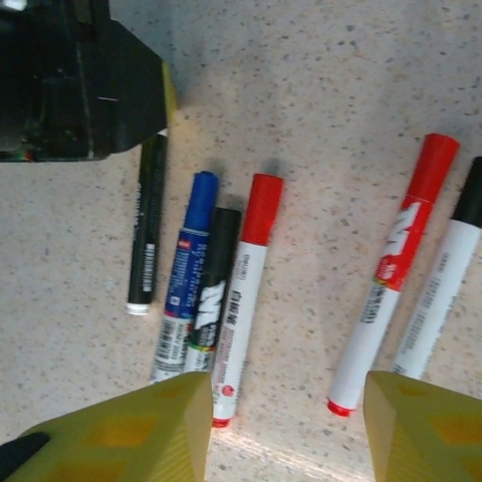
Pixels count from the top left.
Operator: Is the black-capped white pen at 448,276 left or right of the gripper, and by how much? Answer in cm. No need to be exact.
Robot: right 7 centimetres
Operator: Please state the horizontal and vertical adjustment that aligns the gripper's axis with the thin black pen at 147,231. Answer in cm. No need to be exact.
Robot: left 8 centimetres / down 3 centimetres
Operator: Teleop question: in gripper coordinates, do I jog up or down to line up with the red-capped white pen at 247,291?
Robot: down
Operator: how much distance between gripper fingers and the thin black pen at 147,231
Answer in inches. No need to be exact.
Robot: 7 inches
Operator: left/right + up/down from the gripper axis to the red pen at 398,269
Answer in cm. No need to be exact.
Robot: right 5 centimetres / down 2 centimetres
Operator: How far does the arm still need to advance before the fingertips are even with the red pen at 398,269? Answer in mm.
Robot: 94 millimetres
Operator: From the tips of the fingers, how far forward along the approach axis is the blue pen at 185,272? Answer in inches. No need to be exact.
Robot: 5 inches
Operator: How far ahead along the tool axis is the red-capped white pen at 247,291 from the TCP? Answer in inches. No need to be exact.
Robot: 4 inches
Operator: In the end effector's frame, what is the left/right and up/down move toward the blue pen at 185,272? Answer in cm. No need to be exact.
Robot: left 6 centimetres / down 4 centimetres
